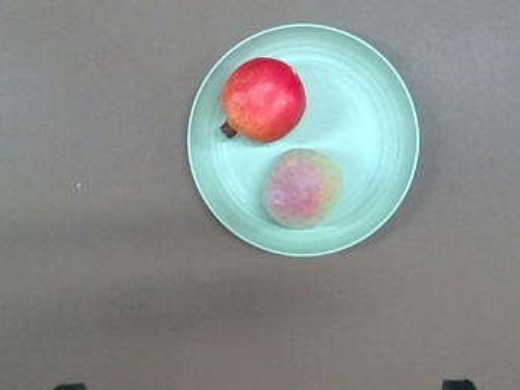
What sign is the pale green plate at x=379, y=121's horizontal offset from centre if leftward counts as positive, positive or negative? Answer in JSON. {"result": "negative"}
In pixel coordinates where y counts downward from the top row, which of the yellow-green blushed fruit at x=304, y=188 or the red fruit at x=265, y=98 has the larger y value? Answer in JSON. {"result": "the yellow-green blushed fruit"}
